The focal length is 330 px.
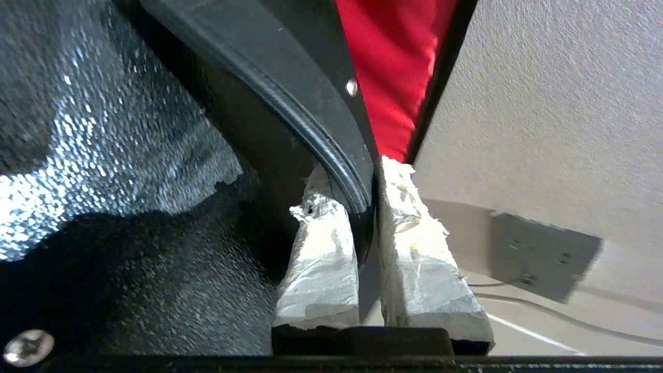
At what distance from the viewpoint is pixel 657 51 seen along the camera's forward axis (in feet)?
0.523

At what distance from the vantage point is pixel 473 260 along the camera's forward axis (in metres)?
0.418

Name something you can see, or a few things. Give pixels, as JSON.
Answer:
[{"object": "case", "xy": [290, 103]}]

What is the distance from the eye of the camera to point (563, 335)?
50.0cm
